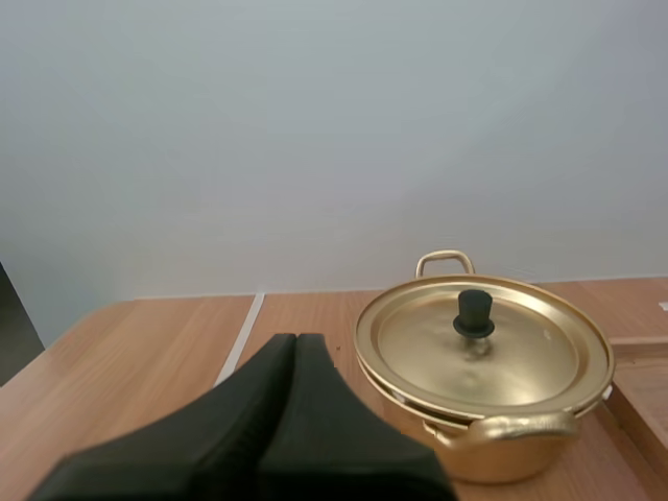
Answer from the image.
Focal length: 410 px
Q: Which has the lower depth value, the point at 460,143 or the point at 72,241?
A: That's the point at 460,143.
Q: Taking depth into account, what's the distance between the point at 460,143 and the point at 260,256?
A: Around 26.6 cm.
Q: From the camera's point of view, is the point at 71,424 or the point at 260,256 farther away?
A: The point at 260,256 is the more distant one.
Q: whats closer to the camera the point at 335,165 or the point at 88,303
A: The point at 335,165, it seems.
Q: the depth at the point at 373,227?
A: Around 47.5 cm.
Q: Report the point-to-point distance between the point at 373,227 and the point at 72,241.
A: Close to 37.6 cm.
